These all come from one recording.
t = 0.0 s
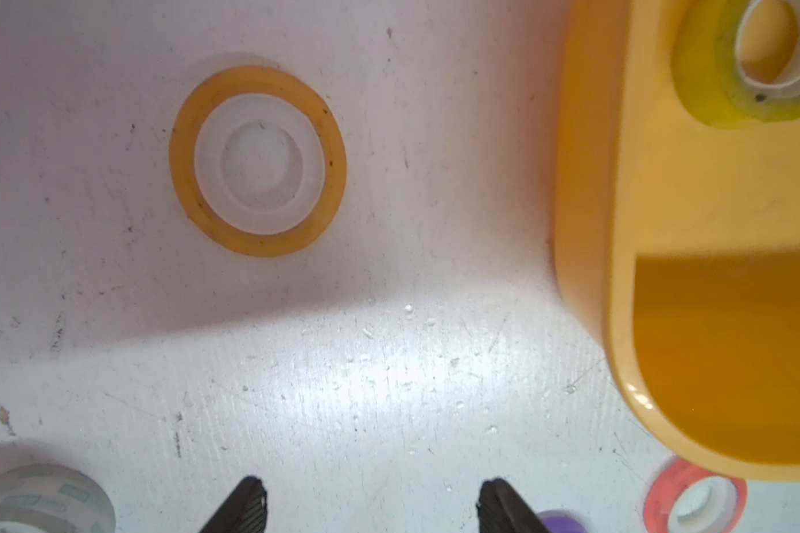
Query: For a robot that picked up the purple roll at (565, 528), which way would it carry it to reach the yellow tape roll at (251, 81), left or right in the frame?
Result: Left.
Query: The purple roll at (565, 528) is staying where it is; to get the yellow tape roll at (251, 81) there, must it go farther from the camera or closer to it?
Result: Farther.
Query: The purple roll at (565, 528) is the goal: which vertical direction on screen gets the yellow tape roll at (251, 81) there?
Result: Down.
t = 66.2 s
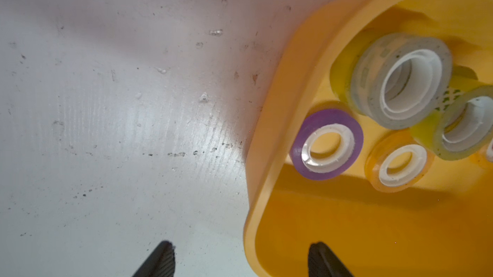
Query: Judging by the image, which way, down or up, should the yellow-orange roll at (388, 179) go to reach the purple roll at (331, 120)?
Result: Up.
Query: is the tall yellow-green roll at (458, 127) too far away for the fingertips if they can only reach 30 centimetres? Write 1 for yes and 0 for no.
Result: 0
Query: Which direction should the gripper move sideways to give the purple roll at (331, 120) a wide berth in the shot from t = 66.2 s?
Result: Left.
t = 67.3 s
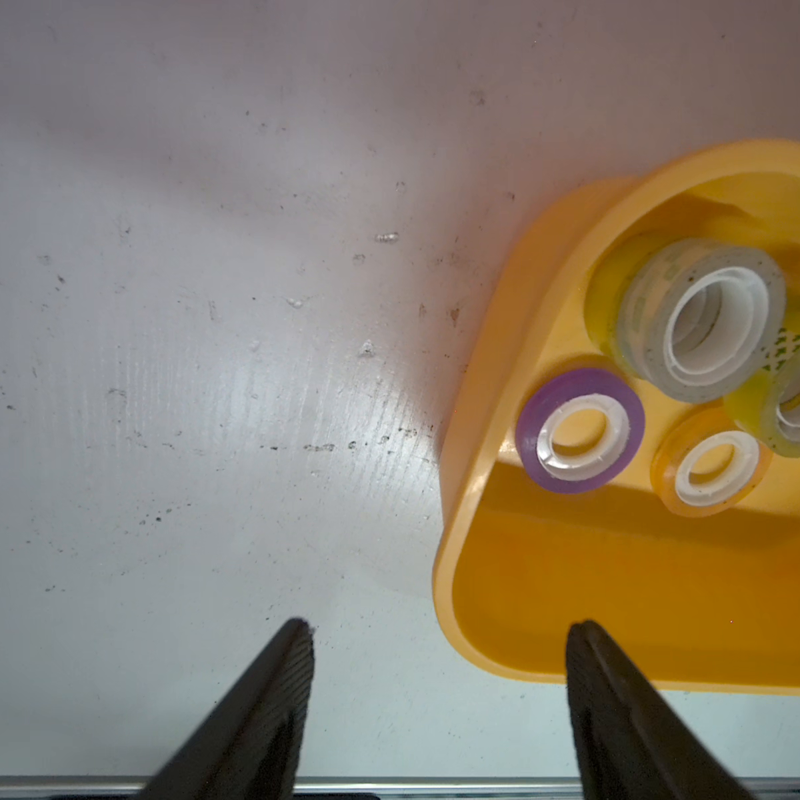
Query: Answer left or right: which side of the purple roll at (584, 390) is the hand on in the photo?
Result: Left.
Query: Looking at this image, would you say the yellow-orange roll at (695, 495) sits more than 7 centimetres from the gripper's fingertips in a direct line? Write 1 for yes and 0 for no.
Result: 1
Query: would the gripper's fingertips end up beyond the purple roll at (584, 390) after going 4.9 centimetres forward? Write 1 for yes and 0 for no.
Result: 0
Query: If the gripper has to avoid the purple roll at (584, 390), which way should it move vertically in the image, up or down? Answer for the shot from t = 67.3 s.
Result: Down.
